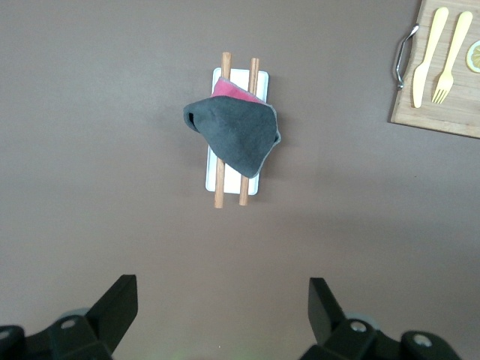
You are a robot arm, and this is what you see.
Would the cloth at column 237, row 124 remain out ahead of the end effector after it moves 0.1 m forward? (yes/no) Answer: yes
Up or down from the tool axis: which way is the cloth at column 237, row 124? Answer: up
